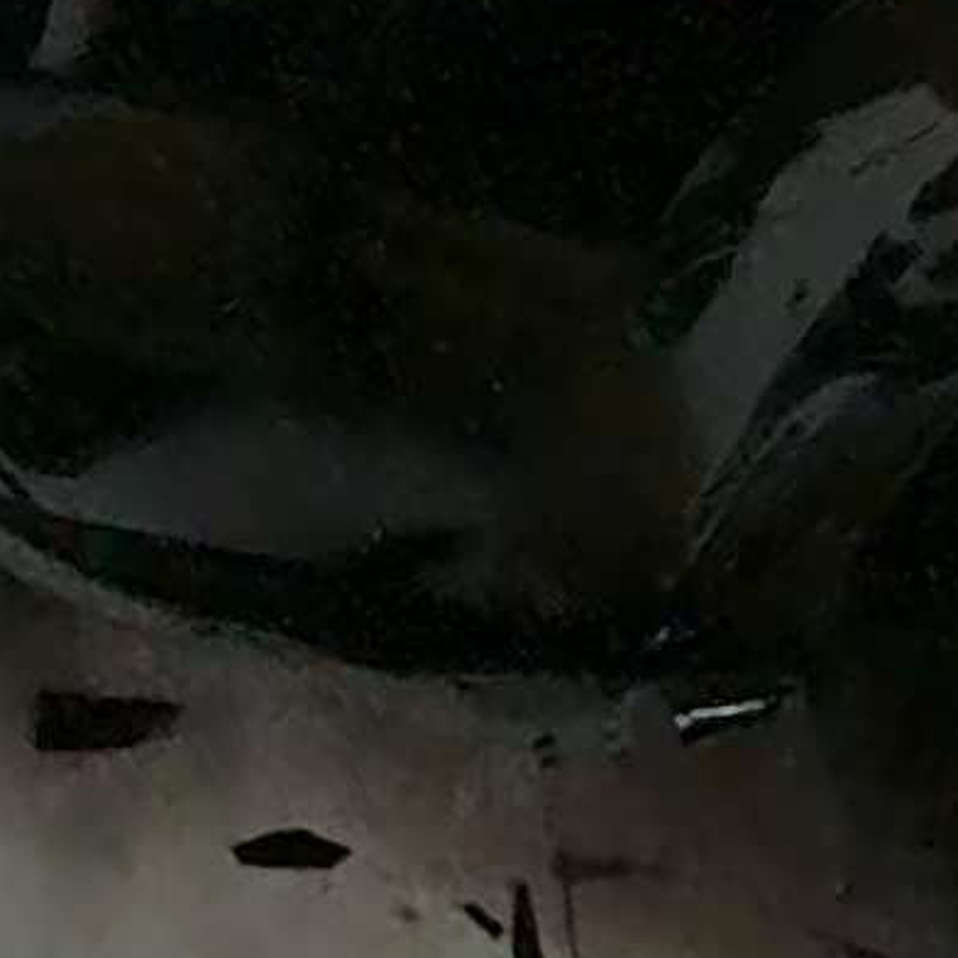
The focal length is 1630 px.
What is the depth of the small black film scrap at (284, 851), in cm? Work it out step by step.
Edge pixels: (231, 851), (350, 851)
Physical size ≈ 6.8 cm
Size in the image = 350 - 231 = 119 px
Depth = focal length × physical size / size in the image = 1630 × 6.8 / 119 = 93.1 cm
